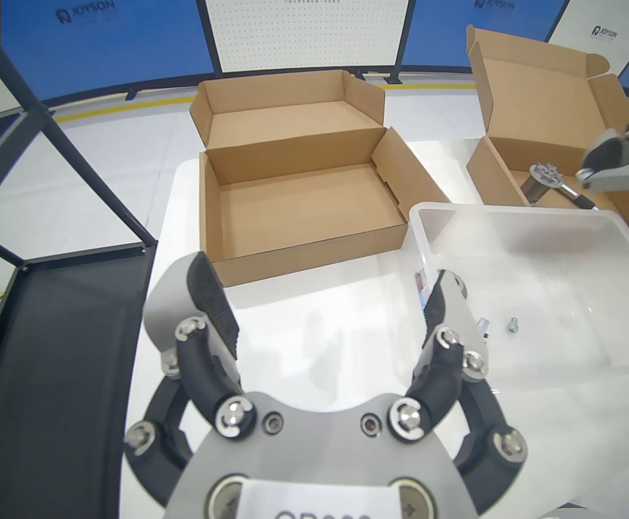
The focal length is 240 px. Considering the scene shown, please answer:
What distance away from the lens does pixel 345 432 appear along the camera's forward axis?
0.059m

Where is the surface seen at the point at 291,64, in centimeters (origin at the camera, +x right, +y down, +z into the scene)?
(-12.5, -150.7, 173.8)

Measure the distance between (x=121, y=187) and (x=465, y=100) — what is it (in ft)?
8.908

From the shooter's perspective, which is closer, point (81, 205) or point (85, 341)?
point (85, 341)

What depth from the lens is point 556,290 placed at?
32.3 cm

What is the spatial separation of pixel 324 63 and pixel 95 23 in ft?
5.078

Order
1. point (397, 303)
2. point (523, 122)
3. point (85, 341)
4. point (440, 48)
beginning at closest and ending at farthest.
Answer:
point (397, 303)
point (85, 341)
point (523, 122)
point (440, 48)

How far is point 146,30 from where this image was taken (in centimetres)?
135.8

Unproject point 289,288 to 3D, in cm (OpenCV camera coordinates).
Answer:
(-2.4, 3.7, 31.9)

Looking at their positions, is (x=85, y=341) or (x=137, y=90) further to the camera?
(x=137, y=90)

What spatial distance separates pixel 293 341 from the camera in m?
0.284

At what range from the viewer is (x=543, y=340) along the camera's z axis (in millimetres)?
286

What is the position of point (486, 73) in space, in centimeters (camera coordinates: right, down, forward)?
(33.1, -34.7, 40.0)

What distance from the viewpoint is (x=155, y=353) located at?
10.67 inches

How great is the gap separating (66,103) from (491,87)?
2.803 m

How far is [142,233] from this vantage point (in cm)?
46.4

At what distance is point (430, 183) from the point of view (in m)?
0.331

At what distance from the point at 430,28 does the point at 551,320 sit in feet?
7.928

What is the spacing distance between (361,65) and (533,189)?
6.795 feet

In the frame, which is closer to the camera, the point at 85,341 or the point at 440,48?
the point at 85,341

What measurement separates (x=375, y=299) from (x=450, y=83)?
2.767 metres

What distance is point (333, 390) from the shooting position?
25.7cm

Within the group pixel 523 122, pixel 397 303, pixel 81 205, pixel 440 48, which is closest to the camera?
pixel 397 303
